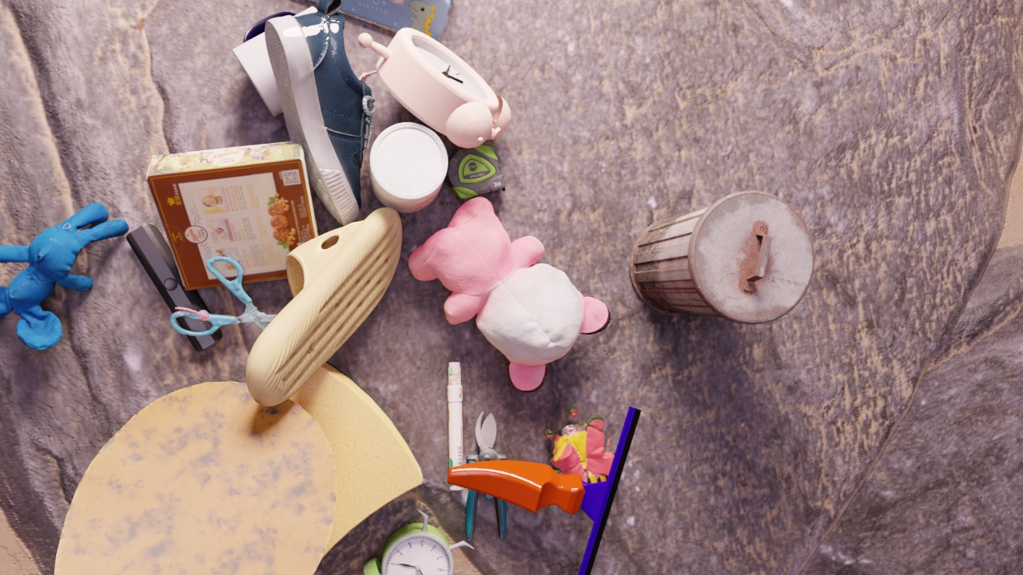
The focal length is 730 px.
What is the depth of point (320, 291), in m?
0.709
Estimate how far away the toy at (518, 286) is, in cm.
82.5
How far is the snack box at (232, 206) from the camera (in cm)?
75.9
